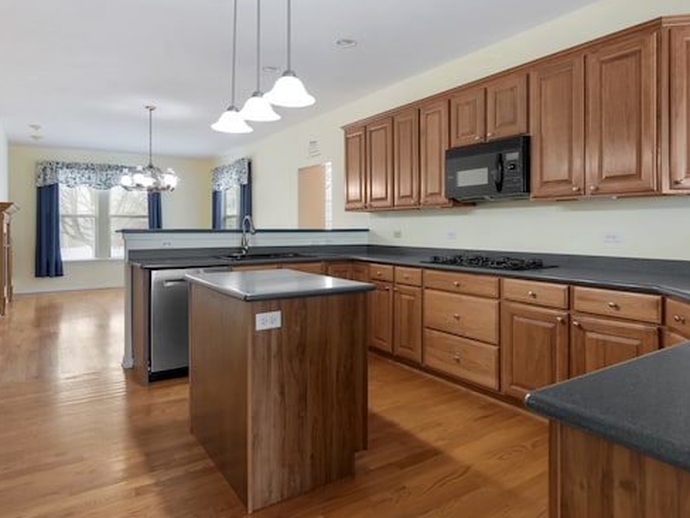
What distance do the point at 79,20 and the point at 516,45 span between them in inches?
125

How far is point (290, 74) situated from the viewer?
2.43 m

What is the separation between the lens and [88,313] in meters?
6.65

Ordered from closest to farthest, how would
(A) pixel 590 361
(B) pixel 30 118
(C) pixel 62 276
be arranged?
1. (A) pixel 590 361
2. (B) pixel 30 118
3. (C) pixel 62 276

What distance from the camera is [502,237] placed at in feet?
12.5

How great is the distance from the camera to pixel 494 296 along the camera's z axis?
10.2ft

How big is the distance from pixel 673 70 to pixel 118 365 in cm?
438

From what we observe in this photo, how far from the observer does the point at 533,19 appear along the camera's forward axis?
3366mm

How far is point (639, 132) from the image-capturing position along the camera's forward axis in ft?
8.59

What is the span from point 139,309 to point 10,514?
197 centimetres

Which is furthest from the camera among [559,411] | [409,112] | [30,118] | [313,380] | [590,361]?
[30,118]

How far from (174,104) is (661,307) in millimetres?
5351

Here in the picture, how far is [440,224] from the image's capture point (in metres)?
4.41

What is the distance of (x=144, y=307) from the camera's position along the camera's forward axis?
367cm

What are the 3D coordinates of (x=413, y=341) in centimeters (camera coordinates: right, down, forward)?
(54, 64, 379)

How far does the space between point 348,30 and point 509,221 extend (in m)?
1.89

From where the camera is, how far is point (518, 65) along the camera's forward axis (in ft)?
11.1

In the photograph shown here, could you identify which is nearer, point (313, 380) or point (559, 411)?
point (559, 411)

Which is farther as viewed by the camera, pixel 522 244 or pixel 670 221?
pixel 522 244

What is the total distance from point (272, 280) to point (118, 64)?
320cm

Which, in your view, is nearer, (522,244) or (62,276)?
(522,244)

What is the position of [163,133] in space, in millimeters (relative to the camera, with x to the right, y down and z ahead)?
(-2760, -1911, 7568)

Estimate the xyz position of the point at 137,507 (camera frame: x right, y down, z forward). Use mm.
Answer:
(-841, 1010, 2043)
